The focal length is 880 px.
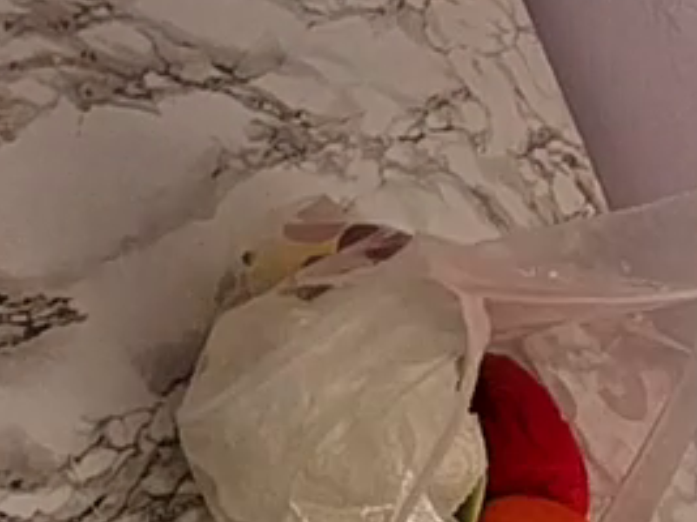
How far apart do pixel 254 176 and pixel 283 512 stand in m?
0.226

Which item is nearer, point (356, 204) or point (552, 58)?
point (356, 204)

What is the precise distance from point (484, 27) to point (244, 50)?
31.0 cm

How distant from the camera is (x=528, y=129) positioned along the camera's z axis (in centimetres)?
71.4

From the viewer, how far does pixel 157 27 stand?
444 mm

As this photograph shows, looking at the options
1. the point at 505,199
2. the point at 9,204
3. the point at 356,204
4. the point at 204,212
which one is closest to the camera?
the point at 9,204

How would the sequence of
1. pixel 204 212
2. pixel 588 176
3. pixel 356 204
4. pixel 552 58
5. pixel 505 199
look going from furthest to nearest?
pixel 552 58
pixel 588 176
pixel 505 199
pixel 356 204
pixel 204 212

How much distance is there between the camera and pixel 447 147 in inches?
23.88

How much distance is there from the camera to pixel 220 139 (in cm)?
44.6

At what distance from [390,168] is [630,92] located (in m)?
0.363

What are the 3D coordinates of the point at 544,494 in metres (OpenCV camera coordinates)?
(0.075, 0.090, 0.325)

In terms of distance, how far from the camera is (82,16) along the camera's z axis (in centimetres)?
40.7

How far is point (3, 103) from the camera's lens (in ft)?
1.169

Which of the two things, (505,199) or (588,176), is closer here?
(505,199)

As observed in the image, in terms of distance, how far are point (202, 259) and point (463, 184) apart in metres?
0.250

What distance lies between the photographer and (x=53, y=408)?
1.058 ft

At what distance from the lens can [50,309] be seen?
1.109ft

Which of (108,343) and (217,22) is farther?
(217,22)

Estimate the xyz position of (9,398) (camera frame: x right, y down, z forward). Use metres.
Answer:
(-0.127, 0.050, 0.311)

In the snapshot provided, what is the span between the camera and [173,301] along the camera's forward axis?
15.17 inches

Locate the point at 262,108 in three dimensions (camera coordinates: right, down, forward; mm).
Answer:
(-48, -84, 480)

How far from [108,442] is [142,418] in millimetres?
21

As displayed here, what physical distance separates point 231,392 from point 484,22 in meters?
0.535
